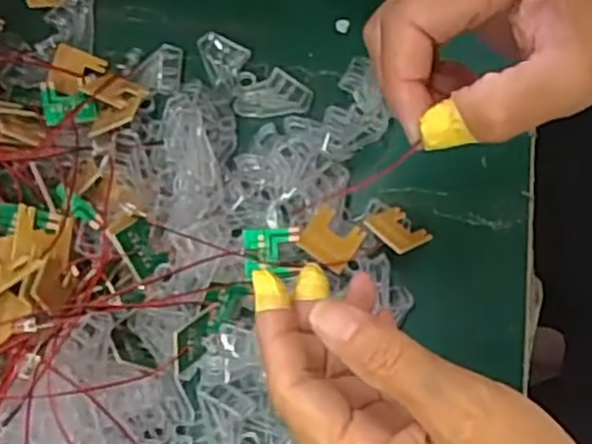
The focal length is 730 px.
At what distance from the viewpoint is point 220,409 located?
0.32 m

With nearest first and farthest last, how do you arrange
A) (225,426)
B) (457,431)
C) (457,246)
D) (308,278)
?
1. (457,431)
2. (308,278)
3. (225,426)
4. (457,246)

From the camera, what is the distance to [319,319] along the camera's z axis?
0.24 meters

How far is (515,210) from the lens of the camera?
35.8cm

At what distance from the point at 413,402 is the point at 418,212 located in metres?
0.14

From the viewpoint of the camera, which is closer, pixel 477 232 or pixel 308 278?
pixel 308 278

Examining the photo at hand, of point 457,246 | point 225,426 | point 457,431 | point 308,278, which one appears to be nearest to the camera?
point 457,431

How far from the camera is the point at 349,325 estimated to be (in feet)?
0.80

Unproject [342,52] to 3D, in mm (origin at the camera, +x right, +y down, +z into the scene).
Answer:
(25, -92, 397)

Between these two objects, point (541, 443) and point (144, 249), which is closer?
point (541, 443)

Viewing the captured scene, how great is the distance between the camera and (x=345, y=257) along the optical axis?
330 mm

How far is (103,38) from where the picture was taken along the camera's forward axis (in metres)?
0.40

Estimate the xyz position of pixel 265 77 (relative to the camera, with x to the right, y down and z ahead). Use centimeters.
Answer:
(-1.5, -7.5, 38.1)

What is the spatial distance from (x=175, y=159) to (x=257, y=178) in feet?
0.13

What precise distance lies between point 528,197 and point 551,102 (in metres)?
0.13

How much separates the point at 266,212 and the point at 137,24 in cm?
13.7

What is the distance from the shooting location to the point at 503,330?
0.34 metres

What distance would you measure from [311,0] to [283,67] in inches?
1.68

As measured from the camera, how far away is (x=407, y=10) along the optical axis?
239 mm

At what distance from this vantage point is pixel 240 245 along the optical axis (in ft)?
1.07

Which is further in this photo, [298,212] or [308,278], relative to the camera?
[298,212]

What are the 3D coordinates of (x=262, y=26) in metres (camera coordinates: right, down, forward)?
(-0.018, -0.108, 0.406)

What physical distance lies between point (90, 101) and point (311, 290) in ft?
0.54
